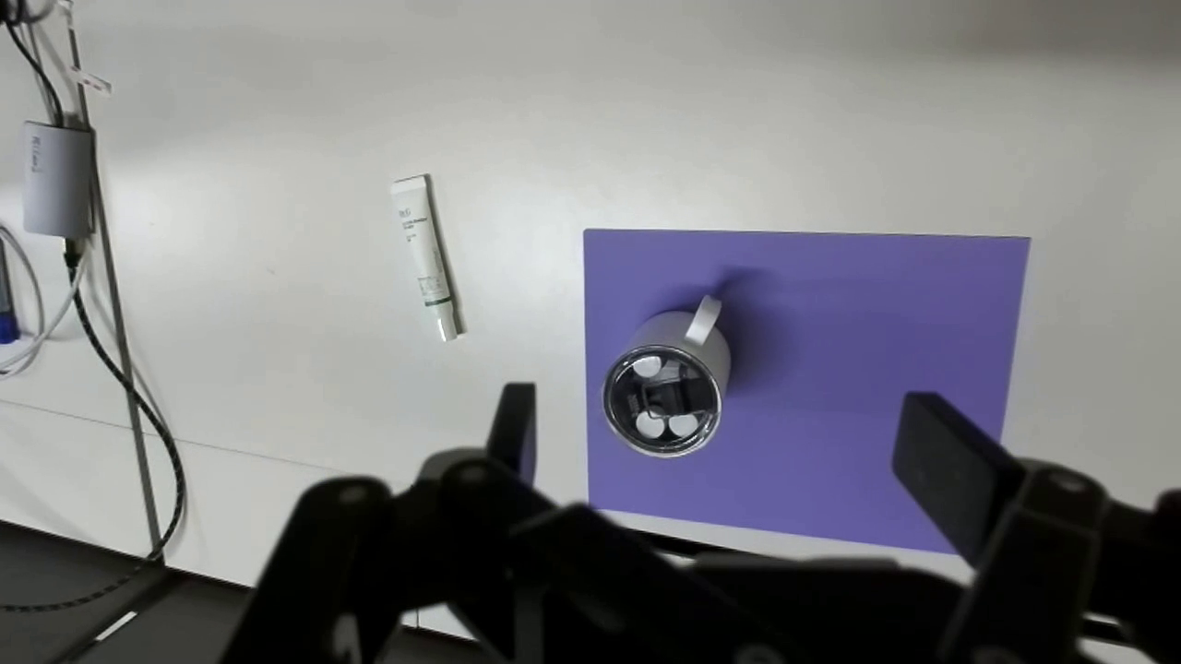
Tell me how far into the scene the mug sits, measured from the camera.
49.8 cm

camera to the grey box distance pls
65.1 cm

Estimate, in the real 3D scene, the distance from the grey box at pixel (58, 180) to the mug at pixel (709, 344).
63.8 cm

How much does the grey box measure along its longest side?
10.5 cm

